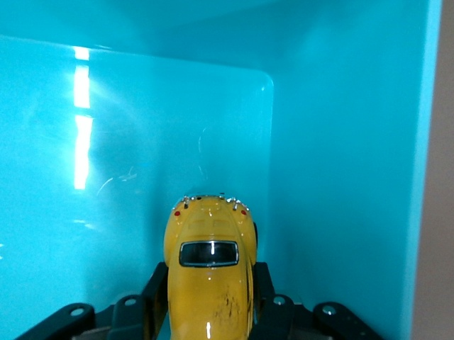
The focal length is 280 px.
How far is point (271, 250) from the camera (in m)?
0.174
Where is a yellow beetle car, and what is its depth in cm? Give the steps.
Pixel: (210, 239)
Edges: (169, 267), (252, 267)
Size in pixels = 252 - 169 = 83 px
True size ≈ 4.0 cm
Distance from the camera = focal length × true size / size in pixels = 280 × 4.0 / 83 = 13.5 cm
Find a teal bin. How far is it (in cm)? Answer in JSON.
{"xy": [287, 106], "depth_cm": 15.5}
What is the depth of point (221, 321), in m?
0.122
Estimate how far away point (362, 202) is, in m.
0.106
